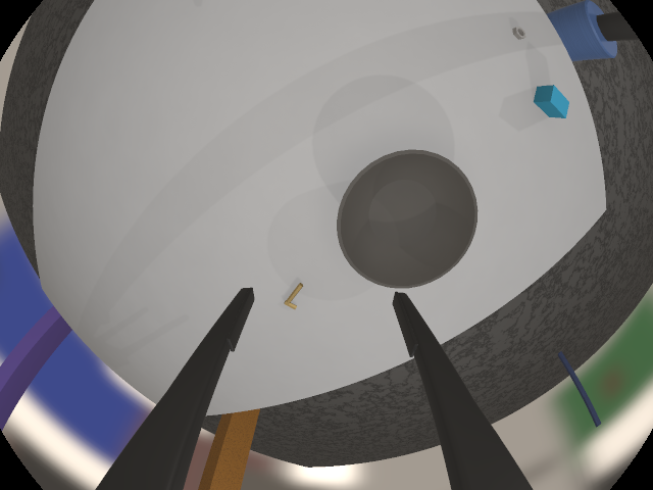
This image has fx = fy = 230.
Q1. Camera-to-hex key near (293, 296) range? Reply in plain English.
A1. Measured from the camera, the hex key near (293, 296) is 0.251m away.

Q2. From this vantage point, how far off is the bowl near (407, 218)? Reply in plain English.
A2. In this image, the depth of the bowl near (407, 218) is roughly 0.203m.

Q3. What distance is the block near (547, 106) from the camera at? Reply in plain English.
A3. The picture puts the block near (547, 106) at a depth of 0.125m.

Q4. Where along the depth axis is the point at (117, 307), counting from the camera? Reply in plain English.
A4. The camera depth at the point at (117, 307) is 0.315m.

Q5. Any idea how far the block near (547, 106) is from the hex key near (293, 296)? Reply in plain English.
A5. Between the block near (547, 106) and the hex key near (293, 296), the distance is 0.342m.

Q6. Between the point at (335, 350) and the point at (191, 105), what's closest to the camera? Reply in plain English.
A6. Of the point at (335, 350) and the point at (191, 105), the camera is closer to the point at (191, 105).

